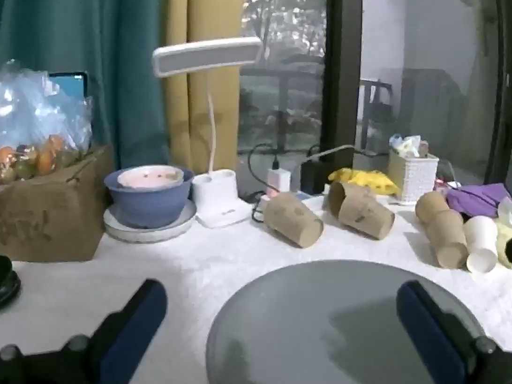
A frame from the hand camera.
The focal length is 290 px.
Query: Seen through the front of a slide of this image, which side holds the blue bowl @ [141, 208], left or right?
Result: left
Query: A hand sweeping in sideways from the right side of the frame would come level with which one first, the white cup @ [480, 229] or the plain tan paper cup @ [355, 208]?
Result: the white cup
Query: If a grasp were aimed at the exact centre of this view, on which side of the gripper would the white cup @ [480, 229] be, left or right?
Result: right
